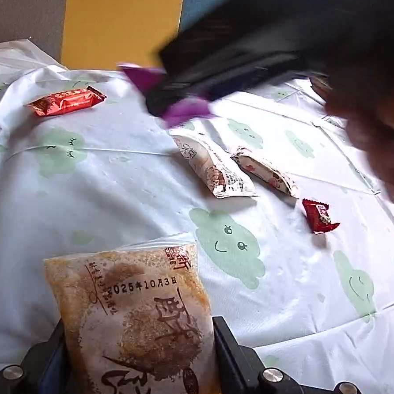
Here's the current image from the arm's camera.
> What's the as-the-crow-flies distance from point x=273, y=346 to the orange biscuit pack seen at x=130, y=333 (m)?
About 0.088 m.
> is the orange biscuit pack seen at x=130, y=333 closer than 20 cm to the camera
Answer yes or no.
Yes.
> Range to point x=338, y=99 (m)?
About 0.103 m.
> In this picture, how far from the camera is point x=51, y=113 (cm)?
About 22.6 cm.
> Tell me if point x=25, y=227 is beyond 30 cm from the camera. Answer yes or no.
No.
